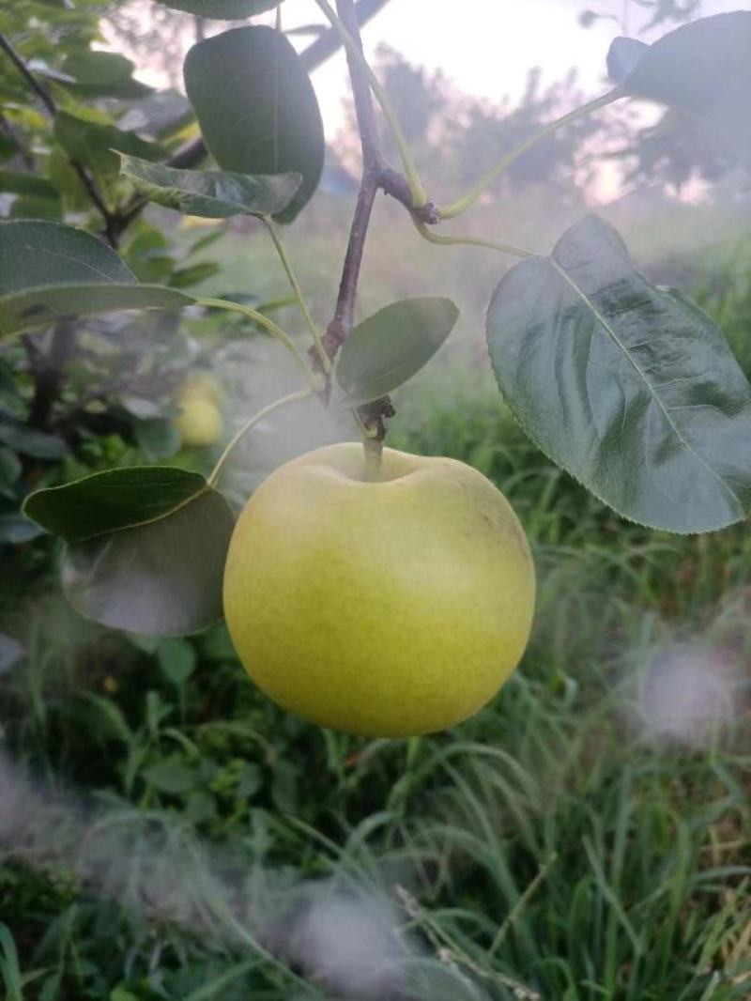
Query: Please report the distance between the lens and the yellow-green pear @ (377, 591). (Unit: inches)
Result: Its depth is about 14.1 in.
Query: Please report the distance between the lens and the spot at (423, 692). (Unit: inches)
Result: Its depth is about 14.5 in.
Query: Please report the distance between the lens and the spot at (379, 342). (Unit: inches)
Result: Its depth is about 13.9 in.
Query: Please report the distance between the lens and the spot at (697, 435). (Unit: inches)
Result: Its depth is about 13.8 in.
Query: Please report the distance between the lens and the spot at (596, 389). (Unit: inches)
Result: Its depth is about 13.9 in.
